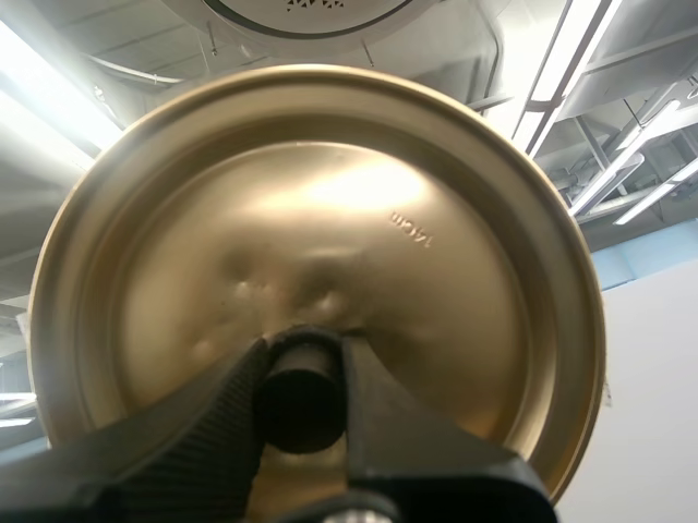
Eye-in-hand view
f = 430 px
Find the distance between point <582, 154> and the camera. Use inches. Approximately 175.0 inches.
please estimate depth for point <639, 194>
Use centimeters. Approximately 493.9 centimeters.
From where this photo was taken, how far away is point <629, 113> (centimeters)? Approximately 368.2 centimeters.
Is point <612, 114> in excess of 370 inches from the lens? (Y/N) N.
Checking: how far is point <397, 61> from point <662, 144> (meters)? Approximately 4.177 meters.
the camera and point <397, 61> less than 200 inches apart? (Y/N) Y.
